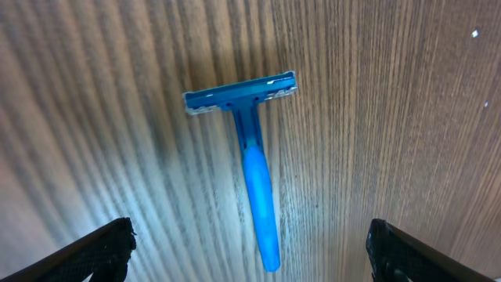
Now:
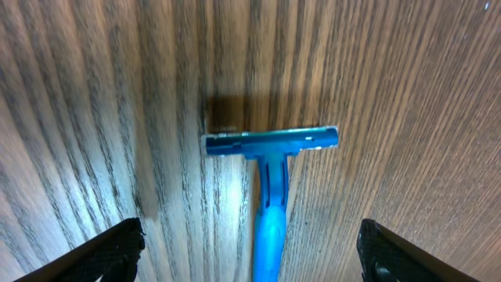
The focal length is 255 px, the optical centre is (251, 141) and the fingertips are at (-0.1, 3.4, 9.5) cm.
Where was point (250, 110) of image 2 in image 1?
[220, 69]
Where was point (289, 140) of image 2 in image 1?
[253, 86]
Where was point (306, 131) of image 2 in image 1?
[268, 78]
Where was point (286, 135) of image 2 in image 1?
[251, 83]
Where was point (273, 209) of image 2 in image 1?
[251, 151]
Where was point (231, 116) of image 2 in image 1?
[206, 77]
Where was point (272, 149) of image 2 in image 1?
[241, 96]
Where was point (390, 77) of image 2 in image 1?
[334, 24]
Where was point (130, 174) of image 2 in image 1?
[133, 143]
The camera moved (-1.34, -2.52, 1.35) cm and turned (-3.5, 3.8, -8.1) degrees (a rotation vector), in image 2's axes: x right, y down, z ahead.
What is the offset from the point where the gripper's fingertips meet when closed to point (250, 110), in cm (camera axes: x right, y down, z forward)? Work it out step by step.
Match in image 1: (220, 69)
Lens distortion: small
Corrected for the turn = (220, 69) rotated by (3.5, -3.8, 8.1) degrees = (214, 46)
Disparity in y = 46 - 110 = -64 px
Pixels from centre = 46 - 141 = -95 px
Depth = (focal length * move down - pixels from centre * move ahead) / disparity = (255 * (-2.52) - (-95) * 1.35) / (-64) = (-642.6 - (-128.25)) / (-64) = -514.35 / (-64) = 8.0 cm
Right of the camera = (x - centre x) * depth / focal length = (250 - 251) * 8.0 / 255 = 0.0 cm
Down from the camera = (y - centre y) * depth / focal length = (110 - 141) * 8.0 / 255 = -1.0 cm
From the fingertips = (right, down, depth) - fingertips = (0.0, -1.0, 8.0) - (-0.1, 3.4, 9.5) = (0.1, -4.4, -1.5) cm
Between the fingers? no
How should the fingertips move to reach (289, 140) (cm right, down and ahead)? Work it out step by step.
Match in image 1: (253, 86)
Lens distortion: small
Corrected for the turn = (253, 86) rotated by (3.5, -3.8, 8.1) degrees = (245, 69)
Disparity in y = 69 - 140 = -71 px
Pixels from centre = 69 - 141 = -72 px
Depth = (focal length * move down - pixels from centre * move ahead) / disparity = (255 * (-2.52) - (-72) * 1.35) / (-71) = (-642.6 - (-97.2)) / (-71) = -545.4 / (-71) = 7.7 cm
Right of the camera = (x - centre x) * depth / focal length = (289 - 251) * 7.7 / 255 = 1.1 cm
Down from the camera = (y - centre y) * depth / focal length = (140 - 141) * 7.7 / 255 = 0.0 cm
From the fingertips = (right, down, depth) - fingertips = (1.1, 0.0, 7.7) - (-0.1, 3.4, 9.5) = (1.2, -3.4, -1.8) cm
Between the fingers? no
